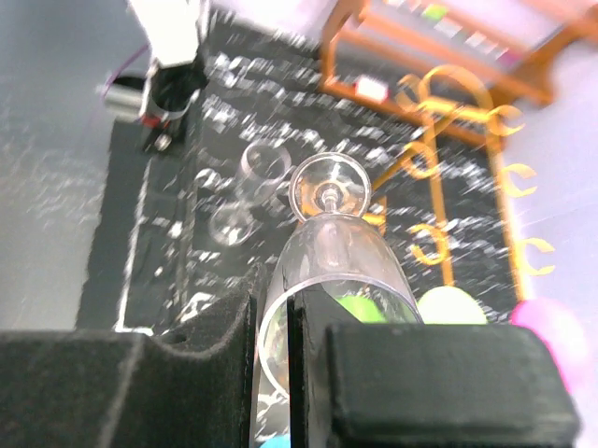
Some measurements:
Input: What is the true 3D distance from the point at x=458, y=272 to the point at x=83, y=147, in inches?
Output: 27.9
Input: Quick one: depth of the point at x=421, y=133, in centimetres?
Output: 83.6
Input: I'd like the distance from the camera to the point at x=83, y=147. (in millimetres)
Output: 556
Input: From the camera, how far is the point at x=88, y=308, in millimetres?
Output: 487
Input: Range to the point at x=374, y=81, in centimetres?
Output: 80.6
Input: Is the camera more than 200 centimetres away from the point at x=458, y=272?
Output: no
